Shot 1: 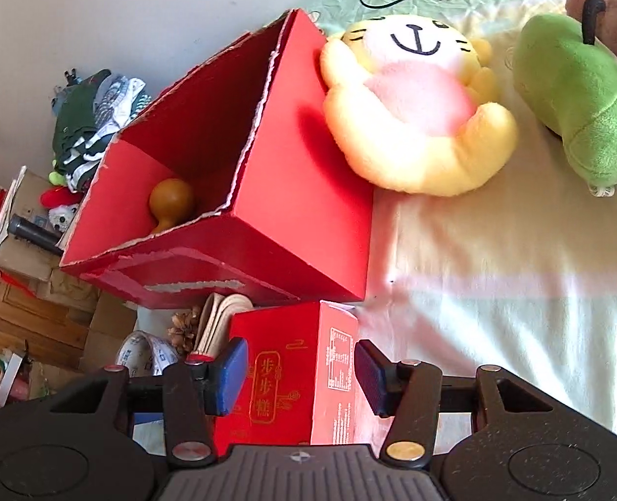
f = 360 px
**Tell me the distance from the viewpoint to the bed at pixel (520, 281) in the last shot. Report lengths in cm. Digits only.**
18.8

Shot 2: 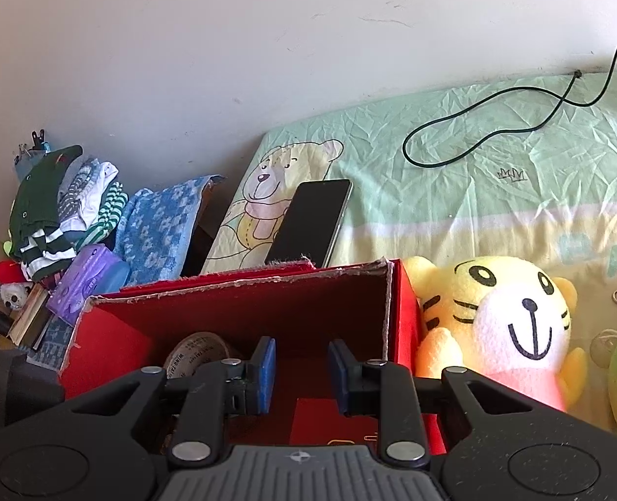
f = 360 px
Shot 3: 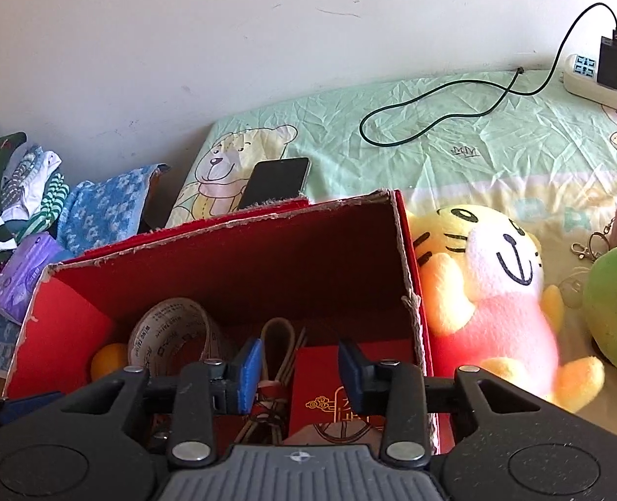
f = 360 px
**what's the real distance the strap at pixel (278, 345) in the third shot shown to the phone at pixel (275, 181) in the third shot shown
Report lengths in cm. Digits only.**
22.2

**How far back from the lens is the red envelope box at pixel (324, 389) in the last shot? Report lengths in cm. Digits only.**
22.2

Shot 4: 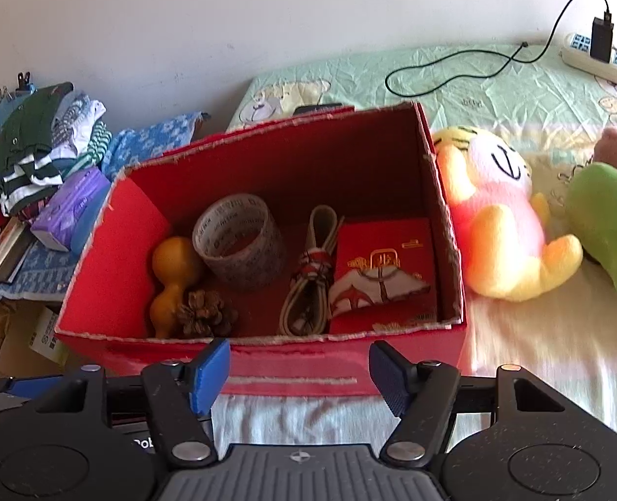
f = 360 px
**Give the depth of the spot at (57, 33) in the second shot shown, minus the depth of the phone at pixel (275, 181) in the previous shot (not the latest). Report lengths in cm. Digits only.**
6.4

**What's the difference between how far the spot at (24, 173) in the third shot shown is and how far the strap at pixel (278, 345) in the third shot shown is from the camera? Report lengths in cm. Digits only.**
25.1

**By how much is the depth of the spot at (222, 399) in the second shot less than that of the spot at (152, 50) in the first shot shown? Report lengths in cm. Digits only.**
66.6

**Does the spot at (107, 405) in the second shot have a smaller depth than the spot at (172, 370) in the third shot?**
yes

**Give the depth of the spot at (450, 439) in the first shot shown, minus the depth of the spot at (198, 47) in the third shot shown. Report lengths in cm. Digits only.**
-32.9

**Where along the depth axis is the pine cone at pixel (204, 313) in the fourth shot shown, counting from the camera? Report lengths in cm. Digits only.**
30.4

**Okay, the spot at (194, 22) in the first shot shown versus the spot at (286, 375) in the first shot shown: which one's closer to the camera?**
spot at (286, 375) in the first shot shown

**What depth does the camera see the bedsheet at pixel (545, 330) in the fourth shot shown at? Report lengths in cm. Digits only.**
25.0

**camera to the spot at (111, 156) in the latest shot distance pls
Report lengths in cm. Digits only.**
67.9

